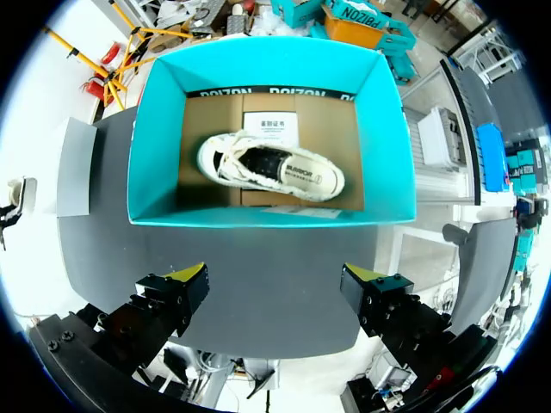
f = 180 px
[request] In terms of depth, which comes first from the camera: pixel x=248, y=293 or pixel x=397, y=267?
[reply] pixel x=248, y=293
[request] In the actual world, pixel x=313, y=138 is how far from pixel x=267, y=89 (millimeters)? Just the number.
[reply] 142
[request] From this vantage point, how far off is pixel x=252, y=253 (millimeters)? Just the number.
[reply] 350
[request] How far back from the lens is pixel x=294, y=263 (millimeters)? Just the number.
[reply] 352
